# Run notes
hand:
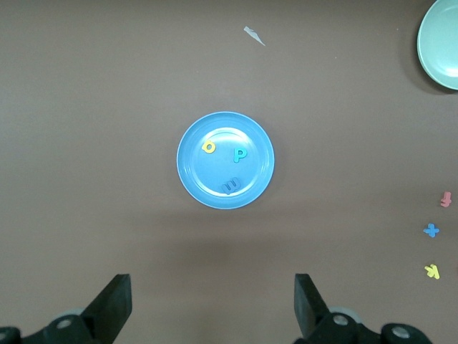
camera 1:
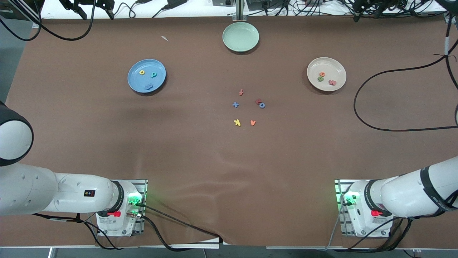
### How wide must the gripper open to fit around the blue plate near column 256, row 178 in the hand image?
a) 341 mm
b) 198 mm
b) 198 mm

